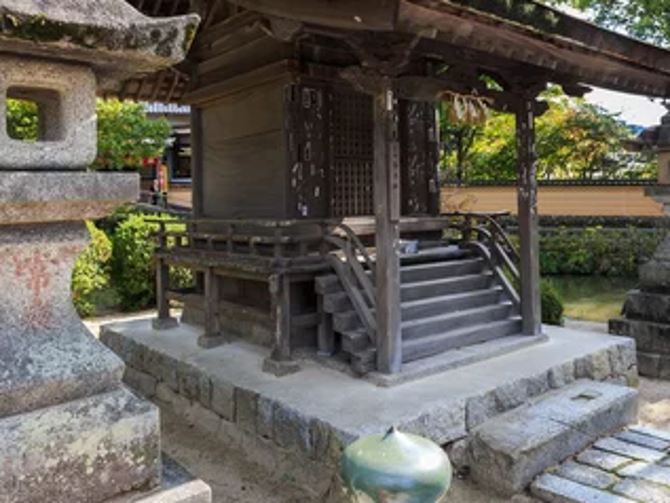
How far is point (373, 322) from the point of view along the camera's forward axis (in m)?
5.30

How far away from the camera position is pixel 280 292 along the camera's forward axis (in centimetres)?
537

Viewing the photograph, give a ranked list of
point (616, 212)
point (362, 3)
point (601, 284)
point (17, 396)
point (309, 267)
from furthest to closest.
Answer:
point (616, 212) → point (601, 284) → point (309, 267) → point (362, 3) → point (17, 396)

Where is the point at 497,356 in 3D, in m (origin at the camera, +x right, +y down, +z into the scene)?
(1.63, 1.01, 5.76)

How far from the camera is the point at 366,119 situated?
664 cm

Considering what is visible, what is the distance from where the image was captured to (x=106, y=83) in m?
2.80

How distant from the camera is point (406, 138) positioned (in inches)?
277

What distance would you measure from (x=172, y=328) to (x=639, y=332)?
5.91 meters

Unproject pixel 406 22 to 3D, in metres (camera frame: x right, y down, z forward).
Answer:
(0.48, -1.52, 3.57)

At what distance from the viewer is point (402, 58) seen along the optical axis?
4.47 m

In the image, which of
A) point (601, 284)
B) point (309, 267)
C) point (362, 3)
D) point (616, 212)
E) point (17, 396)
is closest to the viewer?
point (17, 396)

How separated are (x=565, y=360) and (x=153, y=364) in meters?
4.42

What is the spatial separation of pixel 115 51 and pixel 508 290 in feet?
17.7

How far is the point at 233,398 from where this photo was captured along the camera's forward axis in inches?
203

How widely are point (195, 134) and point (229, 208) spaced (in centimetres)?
135

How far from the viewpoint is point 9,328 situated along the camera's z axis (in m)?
2.39

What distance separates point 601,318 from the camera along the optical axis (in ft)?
36.6

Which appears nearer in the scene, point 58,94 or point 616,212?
point 58,94

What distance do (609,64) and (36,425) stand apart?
530 centimetres

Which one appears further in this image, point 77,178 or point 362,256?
point 362,256

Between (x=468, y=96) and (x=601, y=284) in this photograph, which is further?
(x=601, y=284)

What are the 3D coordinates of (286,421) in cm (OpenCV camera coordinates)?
(-37, 128, 455)

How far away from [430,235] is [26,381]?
18.4 feet
